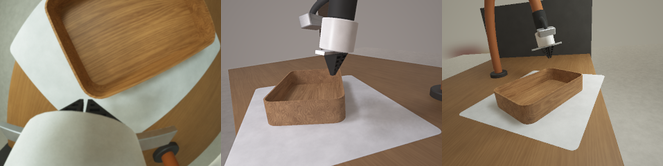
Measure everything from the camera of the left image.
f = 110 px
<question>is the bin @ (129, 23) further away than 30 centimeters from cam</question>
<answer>Nope.</answer>
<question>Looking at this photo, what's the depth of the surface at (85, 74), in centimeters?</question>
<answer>Approximately 18.4 centimeters.</answer>
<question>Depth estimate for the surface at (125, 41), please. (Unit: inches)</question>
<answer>Approximately 7.2 inches.</answer>
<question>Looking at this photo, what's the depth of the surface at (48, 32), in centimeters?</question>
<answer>Approximately 17.4 centimeters.</answer>
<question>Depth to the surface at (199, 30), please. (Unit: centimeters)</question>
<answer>Approximately 16.4 centimeters.</answer>
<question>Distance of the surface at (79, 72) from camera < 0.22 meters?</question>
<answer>Yep.</answer>
